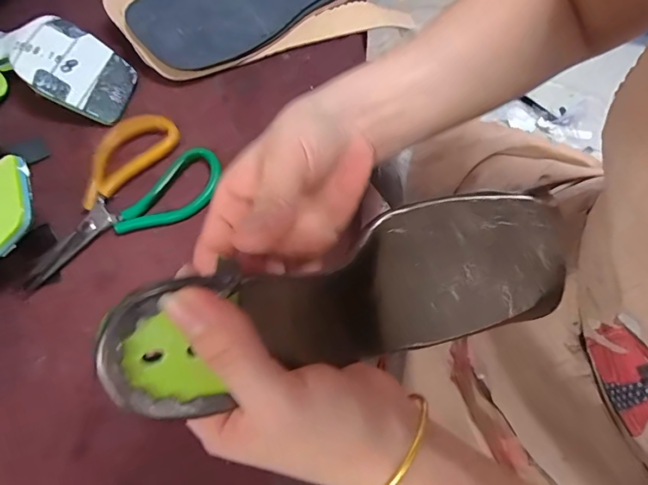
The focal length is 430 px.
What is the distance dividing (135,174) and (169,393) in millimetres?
288

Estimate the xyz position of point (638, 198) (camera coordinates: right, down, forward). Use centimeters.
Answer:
(13.7, -1.9, 18.8)

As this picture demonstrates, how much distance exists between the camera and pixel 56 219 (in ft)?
1.27

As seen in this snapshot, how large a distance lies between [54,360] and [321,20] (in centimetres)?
42.9

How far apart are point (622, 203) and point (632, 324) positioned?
5.7 cm

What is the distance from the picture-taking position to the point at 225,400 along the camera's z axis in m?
0.17

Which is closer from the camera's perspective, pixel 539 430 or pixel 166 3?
pixel 539 430

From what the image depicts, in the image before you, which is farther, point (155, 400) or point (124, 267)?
point (124, 267)

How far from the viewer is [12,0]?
504mm

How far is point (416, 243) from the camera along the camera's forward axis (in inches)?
9.73

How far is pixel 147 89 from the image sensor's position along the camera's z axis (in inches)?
17.33

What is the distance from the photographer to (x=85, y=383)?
330 millimetres

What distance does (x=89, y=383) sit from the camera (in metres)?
0.33

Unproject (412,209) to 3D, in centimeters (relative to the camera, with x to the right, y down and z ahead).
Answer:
(5.1, -1.9, 24.8)

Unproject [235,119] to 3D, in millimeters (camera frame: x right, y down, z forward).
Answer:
(-89, -124, 432)

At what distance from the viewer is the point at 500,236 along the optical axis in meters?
0.25

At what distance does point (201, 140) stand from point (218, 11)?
0.510ft

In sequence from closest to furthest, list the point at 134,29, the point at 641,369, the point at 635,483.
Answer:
the point at 641,369 < the point at 635,483 < the point at 134,29

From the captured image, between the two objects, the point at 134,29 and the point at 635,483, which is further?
the point at 134,29

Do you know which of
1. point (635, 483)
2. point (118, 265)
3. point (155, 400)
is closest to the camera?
point (155, 400)

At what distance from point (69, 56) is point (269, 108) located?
19.7 cm

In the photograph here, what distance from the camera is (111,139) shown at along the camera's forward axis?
0.40 m

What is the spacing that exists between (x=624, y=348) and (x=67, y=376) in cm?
38.2
